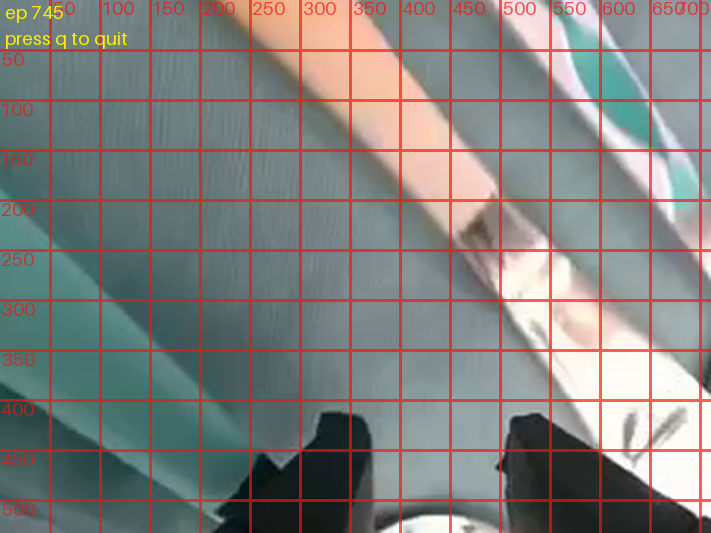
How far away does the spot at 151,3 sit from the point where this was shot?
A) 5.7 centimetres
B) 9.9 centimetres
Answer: B)
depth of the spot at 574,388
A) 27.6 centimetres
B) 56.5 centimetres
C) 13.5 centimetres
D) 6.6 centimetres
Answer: C)
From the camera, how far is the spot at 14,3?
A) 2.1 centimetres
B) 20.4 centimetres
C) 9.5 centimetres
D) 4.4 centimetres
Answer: C)
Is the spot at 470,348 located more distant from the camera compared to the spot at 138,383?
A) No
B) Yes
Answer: B)
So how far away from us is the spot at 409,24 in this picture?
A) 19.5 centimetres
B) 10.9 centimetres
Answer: B)
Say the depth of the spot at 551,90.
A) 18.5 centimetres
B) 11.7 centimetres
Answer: B)
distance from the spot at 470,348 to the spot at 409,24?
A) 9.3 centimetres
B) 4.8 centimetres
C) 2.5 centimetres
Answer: B)
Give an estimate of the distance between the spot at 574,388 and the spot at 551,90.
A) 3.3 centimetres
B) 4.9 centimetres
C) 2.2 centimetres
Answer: B)
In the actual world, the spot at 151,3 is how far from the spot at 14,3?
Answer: 1.5 centimetres.
